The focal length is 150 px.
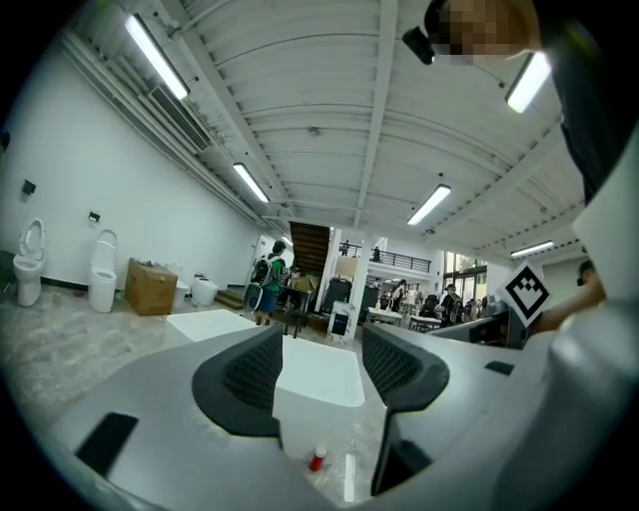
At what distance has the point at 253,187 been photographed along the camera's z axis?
8.391 feet

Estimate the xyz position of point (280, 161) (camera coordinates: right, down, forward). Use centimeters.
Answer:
(-73.1, -156.4, 227.2)

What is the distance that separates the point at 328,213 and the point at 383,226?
147.3 centimetres

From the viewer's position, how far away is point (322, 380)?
30.09 inches

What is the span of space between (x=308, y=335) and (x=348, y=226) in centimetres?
276.2

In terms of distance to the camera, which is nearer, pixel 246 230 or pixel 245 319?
pixel 245 319

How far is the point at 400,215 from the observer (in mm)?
3050

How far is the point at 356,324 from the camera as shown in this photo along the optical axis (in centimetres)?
349.8

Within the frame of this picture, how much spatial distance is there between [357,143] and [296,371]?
2.408m

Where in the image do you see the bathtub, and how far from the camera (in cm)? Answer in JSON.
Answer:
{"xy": [317, 376], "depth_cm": 79.9}

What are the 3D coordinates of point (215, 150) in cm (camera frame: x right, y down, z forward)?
(-199.2, -190.6, 210.3)

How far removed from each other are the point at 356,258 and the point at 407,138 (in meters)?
3.903

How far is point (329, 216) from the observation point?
12.926ft

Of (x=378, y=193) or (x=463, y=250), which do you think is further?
(x=463, y=250)

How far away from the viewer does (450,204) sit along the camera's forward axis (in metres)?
2.148

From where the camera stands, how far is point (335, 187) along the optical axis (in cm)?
270.7

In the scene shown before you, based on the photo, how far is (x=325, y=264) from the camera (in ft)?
13.177

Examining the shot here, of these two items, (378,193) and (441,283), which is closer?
(378,193)
